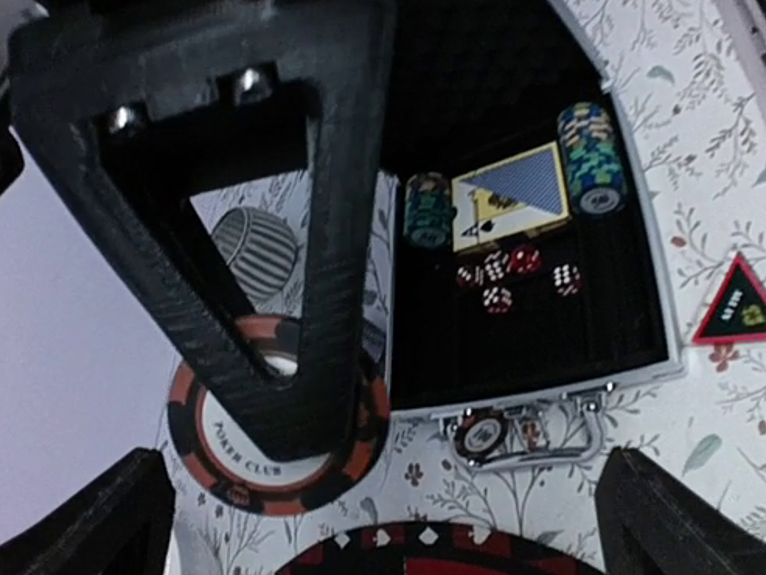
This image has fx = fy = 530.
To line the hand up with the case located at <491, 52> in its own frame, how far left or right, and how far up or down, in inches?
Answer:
2.8 to the right, then 1.6 up
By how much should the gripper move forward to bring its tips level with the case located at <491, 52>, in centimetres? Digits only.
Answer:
28.7
